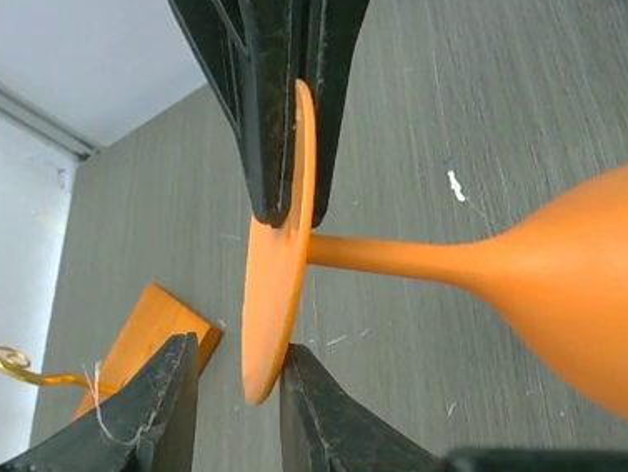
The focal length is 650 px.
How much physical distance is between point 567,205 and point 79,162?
0.905m

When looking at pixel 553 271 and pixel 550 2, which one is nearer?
pixel 553 271

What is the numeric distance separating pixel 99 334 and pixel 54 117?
0.370 metres

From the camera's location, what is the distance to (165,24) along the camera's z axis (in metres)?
0.799

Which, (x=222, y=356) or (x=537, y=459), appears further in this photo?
(x=222, y=356)

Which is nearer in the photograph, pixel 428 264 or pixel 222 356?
pixel 428 264

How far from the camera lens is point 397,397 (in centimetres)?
46.8

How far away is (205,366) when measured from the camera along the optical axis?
23.48 inches

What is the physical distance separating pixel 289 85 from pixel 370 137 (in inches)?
17.96

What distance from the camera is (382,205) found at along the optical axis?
552 mm

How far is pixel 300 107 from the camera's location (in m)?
0.143

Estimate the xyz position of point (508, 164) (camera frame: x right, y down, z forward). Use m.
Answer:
(0.140, -0.051, 0.495)

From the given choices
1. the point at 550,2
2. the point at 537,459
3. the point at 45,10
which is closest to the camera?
the point at 537,459

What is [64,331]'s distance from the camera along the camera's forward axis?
774mm

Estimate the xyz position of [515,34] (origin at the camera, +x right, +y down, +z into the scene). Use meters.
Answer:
(0.157, -0.158, 0.542)

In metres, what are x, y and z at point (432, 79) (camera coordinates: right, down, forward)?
(0.099, -0.132, 0.576)

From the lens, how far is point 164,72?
863 mm

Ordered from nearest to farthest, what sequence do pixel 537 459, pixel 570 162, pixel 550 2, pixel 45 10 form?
pixel 537 459 → pixel 570 162 → pixel 550 2 → pixel 45 10

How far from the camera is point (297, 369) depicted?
119 mm

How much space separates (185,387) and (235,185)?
0.568m

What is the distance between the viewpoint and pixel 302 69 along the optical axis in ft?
0.473

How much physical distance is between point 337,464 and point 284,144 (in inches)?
3.33

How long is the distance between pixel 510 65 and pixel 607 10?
0.238 ft
